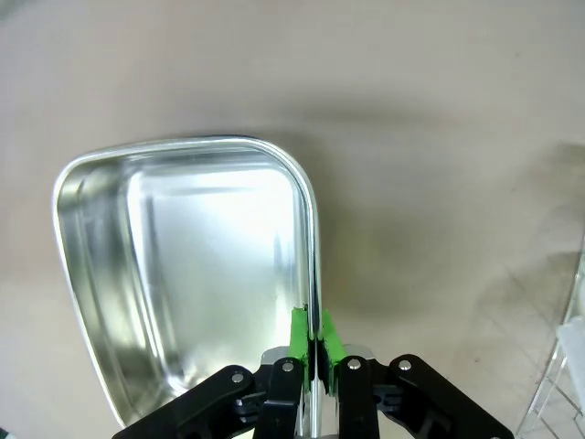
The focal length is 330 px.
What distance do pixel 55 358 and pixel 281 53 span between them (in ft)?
1.069

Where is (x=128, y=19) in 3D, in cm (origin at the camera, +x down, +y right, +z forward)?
(-13.8, -10.9, 17.0)

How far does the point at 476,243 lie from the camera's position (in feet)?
0.602

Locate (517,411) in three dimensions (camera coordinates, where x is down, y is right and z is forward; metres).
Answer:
(0.160, 0.197, 0.211)

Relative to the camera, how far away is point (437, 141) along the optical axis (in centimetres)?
17.2

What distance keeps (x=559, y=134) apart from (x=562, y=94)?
0.028 metres

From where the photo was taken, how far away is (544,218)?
0.572 ft

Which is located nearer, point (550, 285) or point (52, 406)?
point (550, 285)

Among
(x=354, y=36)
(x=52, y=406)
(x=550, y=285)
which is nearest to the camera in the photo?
(x=354, y=36)

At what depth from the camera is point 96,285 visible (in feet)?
0.533

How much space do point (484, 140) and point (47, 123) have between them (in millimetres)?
298

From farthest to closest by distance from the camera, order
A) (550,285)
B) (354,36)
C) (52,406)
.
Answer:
1. (52,406)
2. (550,285)
3. (354,36)

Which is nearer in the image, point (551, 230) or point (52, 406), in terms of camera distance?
point (551, 230)

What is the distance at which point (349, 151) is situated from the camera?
0.179m

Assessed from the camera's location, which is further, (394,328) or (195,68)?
(394,328)

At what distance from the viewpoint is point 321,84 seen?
0.172 metres

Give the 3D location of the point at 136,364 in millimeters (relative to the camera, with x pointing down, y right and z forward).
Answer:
(86, -99, 182)

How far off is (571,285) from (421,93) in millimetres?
180

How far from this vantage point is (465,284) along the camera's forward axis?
7.48 inches

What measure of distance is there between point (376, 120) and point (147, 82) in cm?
14.0

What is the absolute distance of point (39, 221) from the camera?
0.211 metres

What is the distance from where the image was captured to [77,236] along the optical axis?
0.497ft

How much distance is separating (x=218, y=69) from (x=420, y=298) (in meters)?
0.185
